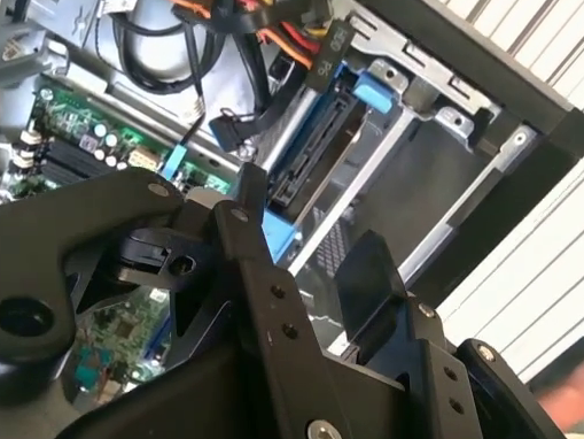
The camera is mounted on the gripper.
Prompt: In this image, is the spot at (411, 410) over 0.06 meters away from the camera? (Y/N)
Response: Y.

Prompt: what depth is the spot at (423, 51) at
Response: ~0.168 meters.

Prompt: Estimate the camera's range to the spot at (215, 298).
Response: ~0.096 meters.

Prompt: By how much does the camera's distance to the spot at (540, 409) exceed its distance to the spot at (257, 337)?
Response: ~0.023 meters.

Prompt: How far is the spot at (456, 410) from me, looking through this camera?
Response: ~0.081 meters.

